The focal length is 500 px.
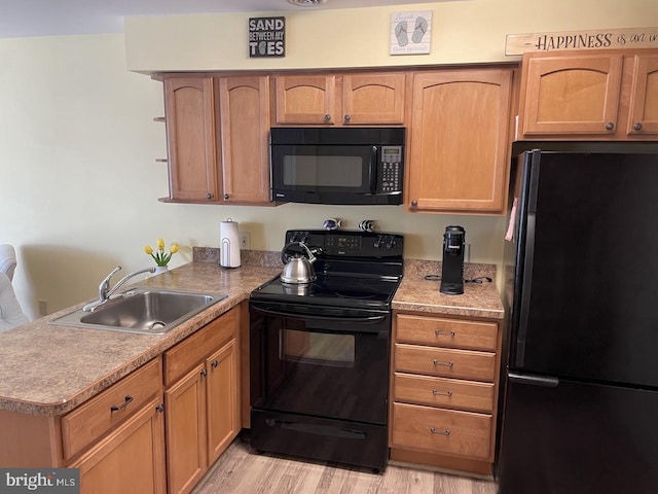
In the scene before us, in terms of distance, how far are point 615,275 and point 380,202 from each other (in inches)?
41.7

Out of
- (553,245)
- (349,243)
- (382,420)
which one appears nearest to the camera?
(553,245)

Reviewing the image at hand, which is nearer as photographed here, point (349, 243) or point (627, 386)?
point (627, 386)

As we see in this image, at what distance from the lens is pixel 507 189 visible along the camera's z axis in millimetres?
2387

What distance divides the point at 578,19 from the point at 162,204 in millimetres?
2453

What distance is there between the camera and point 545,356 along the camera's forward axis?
2.04 metres

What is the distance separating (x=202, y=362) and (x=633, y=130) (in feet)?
6.77

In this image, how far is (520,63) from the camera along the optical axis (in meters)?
2.27

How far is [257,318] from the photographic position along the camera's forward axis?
2445 millimetres

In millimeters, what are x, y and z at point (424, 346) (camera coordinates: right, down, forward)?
(440, 459, 2316)

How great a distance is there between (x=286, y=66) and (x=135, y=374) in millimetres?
1600

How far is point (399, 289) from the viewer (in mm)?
2521

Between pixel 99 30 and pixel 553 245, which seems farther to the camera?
pixel 99 30

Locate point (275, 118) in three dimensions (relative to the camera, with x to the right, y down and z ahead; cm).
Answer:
(-28, -66, 259)

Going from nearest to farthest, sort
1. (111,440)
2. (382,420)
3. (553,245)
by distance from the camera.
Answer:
(111,440) → (553,245) → (382,420)

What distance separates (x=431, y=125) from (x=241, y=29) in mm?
1057

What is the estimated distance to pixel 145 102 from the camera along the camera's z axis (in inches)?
120

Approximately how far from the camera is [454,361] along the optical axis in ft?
7.52

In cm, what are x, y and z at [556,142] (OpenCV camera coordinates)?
(105, -48, 232)

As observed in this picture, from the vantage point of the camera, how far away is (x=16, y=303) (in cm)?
305

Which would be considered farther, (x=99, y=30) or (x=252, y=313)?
(x=99, y=30)

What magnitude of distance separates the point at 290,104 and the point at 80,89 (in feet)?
4.92

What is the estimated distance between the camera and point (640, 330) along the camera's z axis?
192cm
